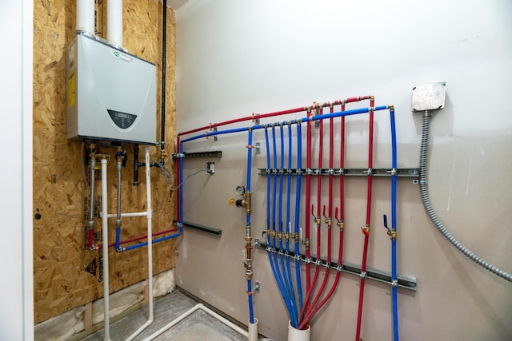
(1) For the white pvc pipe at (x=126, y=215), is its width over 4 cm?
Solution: no
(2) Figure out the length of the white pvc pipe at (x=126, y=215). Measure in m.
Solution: about 0.327 m
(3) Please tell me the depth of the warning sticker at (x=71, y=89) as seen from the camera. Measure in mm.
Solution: about 1482 mm
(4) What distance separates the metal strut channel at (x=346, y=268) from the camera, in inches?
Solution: about 52.2 in
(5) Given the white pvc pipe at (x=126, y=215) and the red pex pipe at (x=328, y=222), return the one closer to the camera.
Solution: the red pex pipe
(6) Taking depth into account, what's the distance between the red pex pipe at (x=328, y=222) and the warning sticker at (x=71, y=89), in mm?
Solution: about 1693 mm
